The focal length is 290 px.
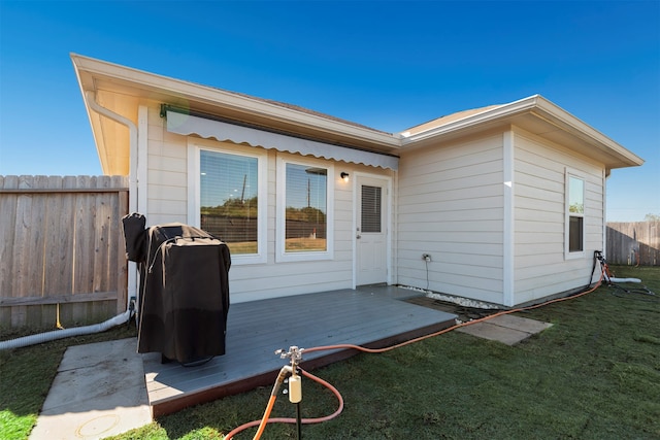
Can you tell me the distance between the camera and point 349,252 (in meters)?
5.11

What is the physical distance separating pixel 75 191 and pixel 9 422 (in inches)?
96.7

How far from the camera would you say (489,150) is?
14.5 ft

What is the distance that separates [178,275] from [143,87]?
2353 mm

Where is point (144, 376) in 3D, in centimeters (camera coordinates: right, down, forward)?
(-141, 120, 220)

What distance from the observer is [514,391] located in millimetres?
2041

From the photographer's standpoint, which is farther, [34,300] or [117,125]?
[117,125]

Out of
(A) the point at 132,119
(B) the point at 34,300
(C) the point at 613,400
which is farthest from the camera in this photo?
(A) the point at 132,119

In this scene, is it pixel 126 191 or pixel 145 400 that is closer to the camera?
pixel 145 400

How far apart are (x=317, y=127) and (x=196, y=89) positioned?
1.62m

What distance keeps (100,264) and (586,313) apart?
20.8 ft

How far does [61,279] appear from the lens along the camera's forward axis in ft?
10.6

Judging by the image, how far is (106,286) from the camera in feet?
11.1

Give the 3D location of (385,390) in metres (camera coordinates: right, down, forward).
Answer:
(0.39, 1.21, 2.06)

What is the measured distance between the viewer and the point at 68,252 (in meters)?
3.27

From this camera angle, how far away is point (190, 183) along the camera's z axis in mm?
3623

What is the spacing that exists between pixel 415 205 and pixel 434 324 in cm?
268

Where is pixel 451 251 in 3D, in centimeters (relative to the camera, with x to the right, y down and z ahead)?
(205, 54, 487)

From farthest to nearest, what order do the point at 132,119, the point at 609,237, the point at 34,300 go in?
the point at 609,237, the point at 132,119, the point at 34,300

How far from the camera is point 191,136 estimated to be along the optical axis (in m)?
3.63

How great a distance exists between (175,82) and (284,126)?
144 cm

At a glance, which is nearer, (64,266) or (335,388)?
(335,388)

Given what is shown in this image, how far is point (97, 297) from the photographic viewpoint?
3322 mm
